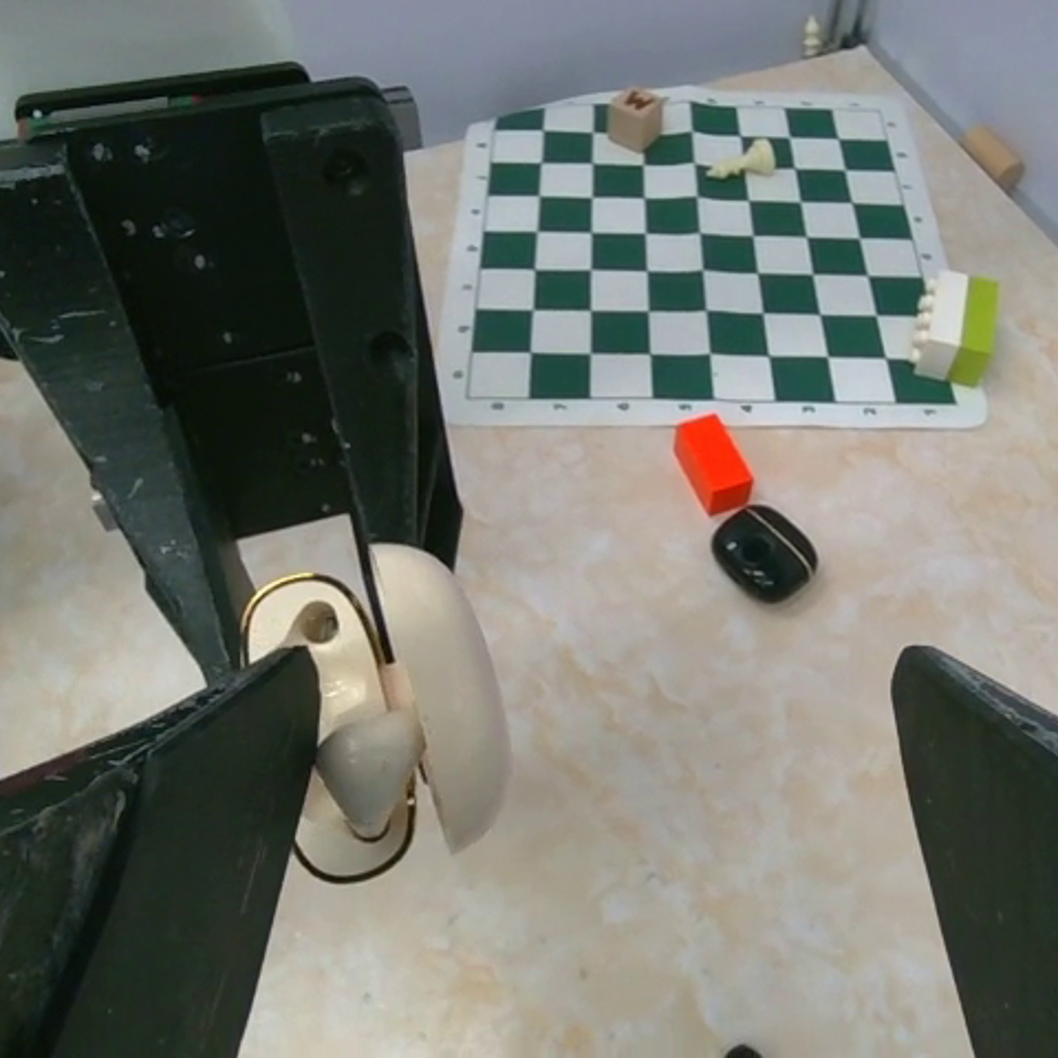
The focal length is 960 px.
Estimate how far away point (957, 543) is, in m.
0.530
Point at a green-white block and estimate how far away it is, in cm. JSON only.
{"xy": [959, 329], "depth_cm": 57.2}
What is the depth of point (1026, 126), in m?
0.695
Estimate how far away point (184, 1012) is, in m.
0.101
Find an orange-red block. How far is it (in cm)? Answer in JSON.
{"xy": [715, 463], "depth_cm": 52.2}
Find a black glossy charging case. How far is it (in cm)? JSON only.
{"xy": [763, 554], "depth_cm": 49.7}
